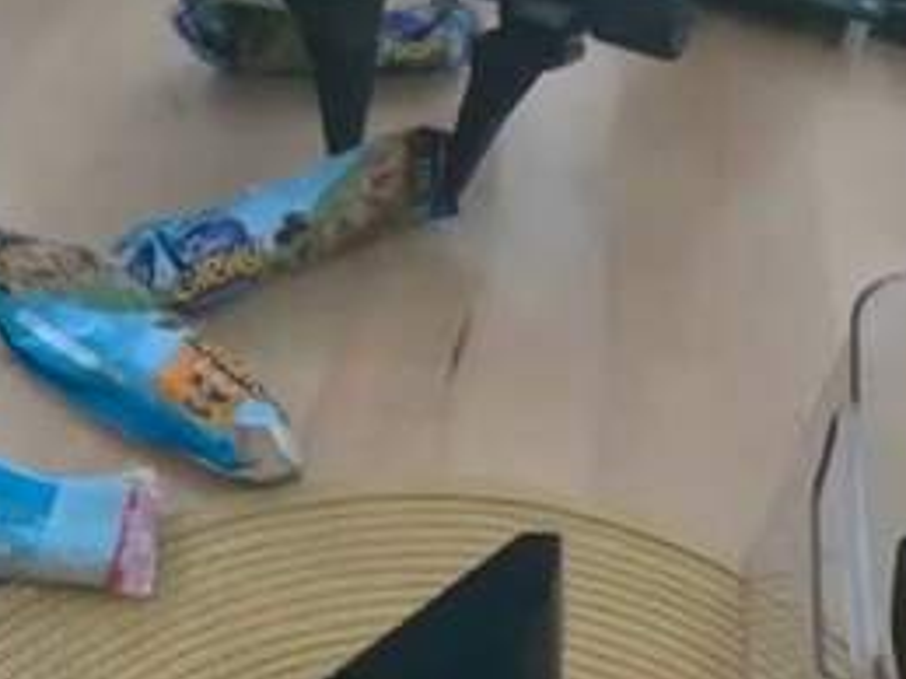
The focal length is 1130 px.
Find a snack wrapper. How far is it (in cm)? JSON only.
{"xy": [131, 365], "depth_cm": 33.0}
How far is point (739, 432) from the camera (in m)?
0.405
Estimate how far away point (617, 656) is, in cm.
33.3
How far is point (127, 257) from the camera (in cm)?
35.9
